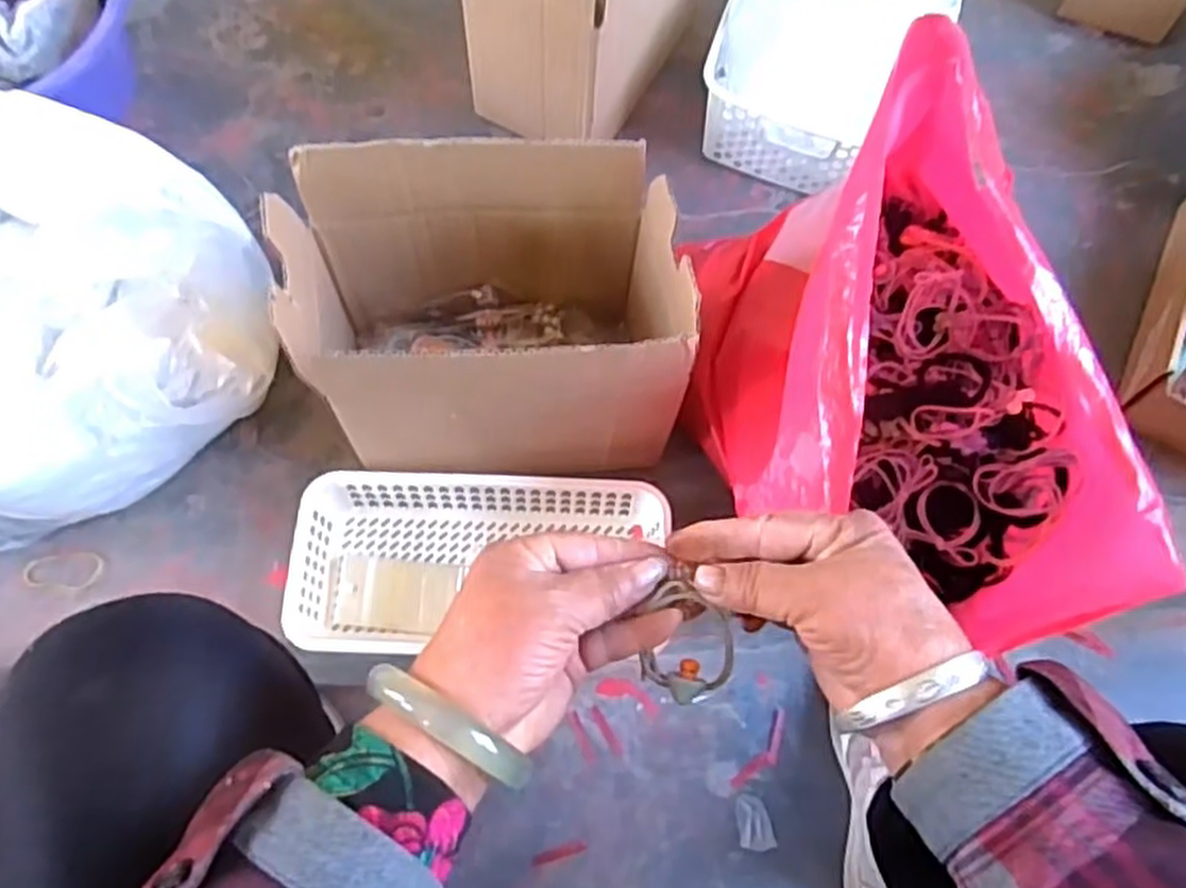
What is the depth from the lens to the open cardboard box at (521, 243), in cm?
57.8
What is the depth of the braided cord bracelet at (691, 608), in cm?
37.4
